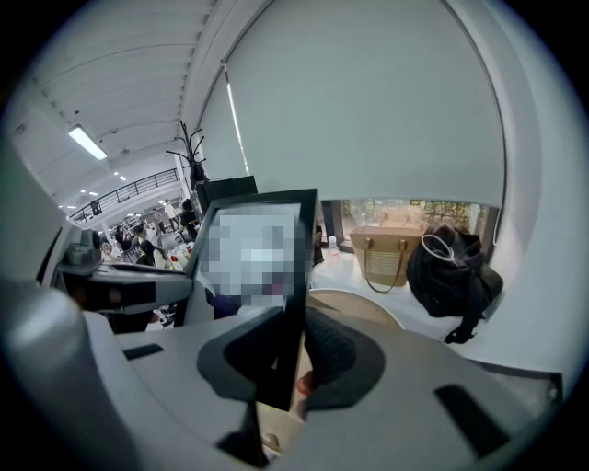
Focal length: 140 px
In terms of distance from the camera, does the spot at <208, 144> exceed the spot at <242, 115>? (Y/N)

Y

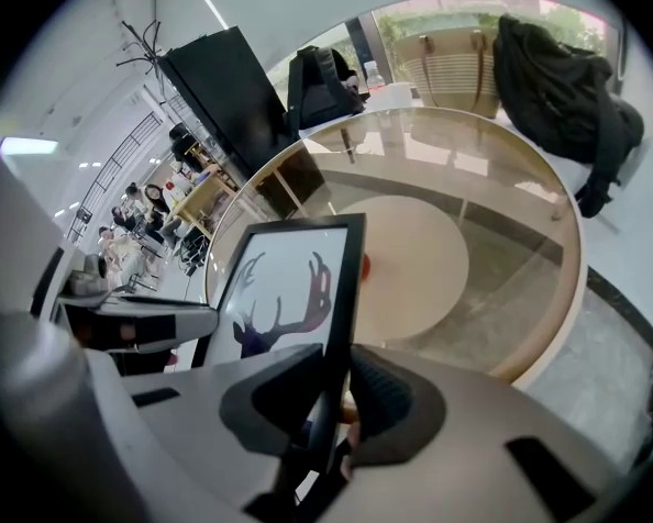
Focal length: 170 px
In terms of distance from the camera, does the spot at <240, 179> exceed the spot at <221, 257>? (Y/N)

Y

